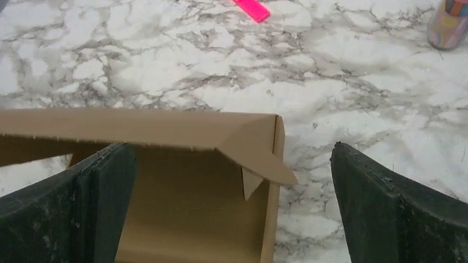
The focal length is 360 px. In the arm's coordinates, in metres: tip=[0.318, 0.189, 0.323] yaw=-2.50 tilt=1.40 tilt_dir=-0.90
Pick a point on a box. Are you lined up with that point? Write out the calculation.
Box: pixel (198, 232)
Going straight down, the gripper lands at: (294, 253)
Error right in the image ≈ -0.113 m
Error up in the image ≈ 0.027 m
Image right, in the arm's axes = (cos(yaw), sin(yaw)) = (cos(-2.50), sin(-2.50)) = (-0.801, -0.598)
Image up, in the arm's axes = (-sin(yaw), cos(yaw)) = (0.598, -0.801)
Move = error right × image right + error up × image up = -0.113 × (-0.801, -0.598) + 0.027 × (0.598, -0.801) = (0.107, 0.046) m
New position = tip + move = (0.318, 0.189) + (0.107, 0.046) = (0.425, 0.235) m
Length of the move = √(0.107² + 0.046²) = 0.116 m
Lined up (within 0.02 m)? 0.116 ≥ 0.02, so no
